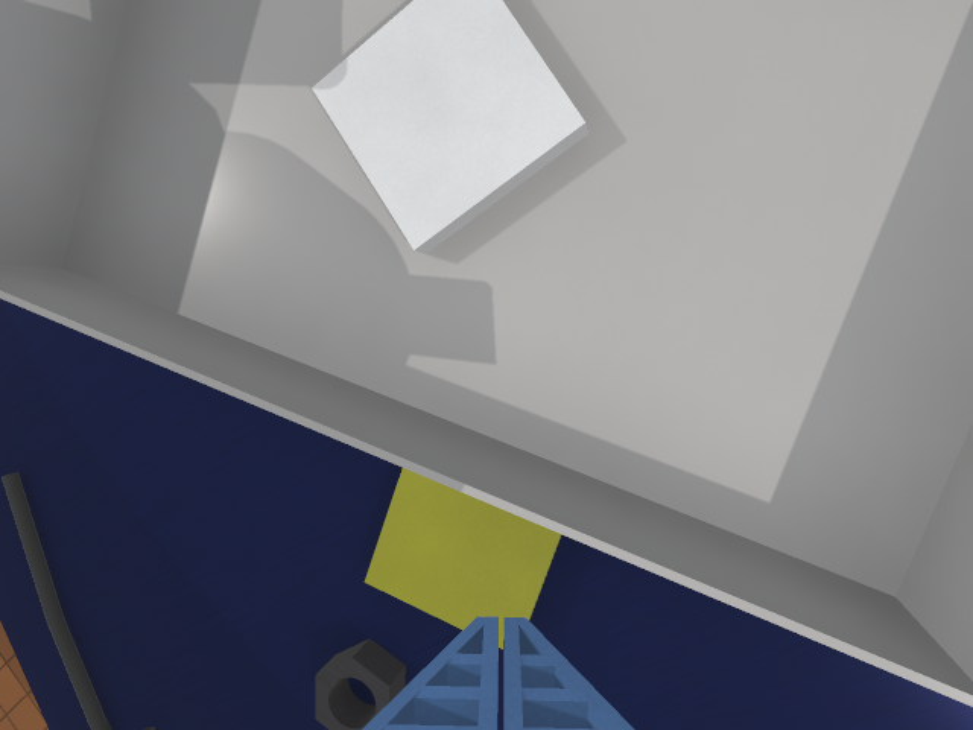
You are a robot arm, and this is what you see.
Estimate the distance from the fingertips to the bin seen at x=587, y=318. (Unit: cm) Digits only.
10.7
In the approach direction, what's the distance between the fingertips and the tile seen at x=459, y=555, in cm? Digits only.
8.7
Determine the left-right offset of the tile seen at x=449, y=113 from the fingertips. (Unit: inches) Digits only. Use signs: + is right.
-0.6
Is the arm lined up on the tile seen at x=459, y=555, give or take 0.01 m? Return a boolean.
False
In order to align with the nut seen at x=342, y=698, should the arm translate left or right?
left
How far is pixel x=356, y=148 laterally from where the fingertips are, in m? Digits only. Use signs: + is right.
-0.045
